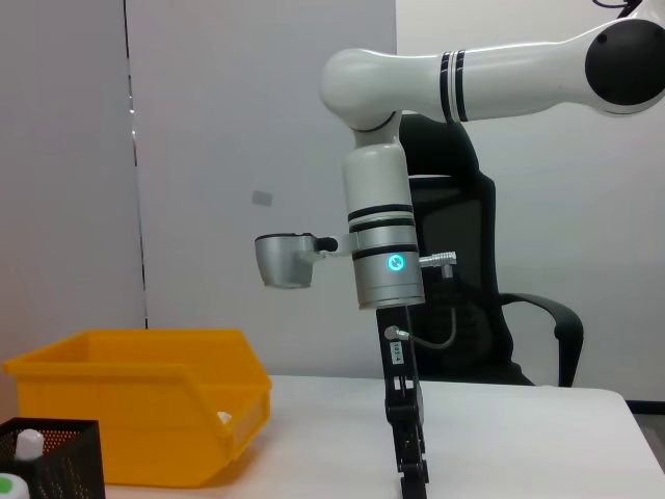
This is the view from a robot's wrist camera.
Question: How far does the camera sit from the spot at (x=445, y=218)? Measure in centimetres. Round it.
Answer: 197

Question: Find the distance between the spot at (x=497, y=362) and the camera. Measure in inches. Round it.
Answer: 75

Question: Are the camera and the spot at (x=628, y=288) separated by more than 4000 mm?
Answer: no

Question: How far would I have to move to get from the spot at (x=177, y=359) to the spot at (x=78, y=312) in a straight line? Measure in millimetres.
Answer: 189

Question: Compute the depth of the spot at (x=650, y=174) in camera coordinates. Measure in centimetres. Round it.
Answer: 248

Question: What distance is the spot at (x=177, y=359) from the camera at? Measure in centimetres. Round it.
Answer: 69

